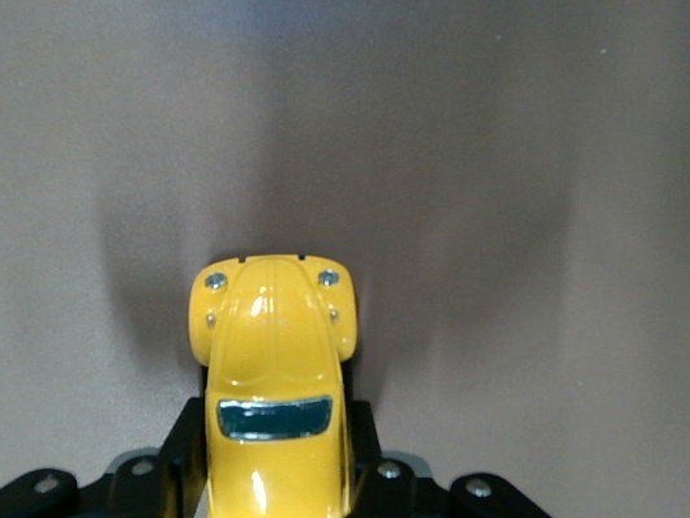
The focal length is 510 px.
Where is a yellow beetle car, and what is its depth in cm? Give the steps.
Position in the image: (273, 317)
Opposite edges: (205, 405), (345, 405)
Apparent size = 345 - 205 = 140 px
True size ~ 3.7 cm
Depth = focal length * true size / apparent size = 510 * 3.7 / 140 = 13.5 cm
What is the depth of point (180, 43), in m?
0.144
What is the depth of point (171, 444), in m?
0.130
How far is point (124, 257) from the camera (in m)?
0.154
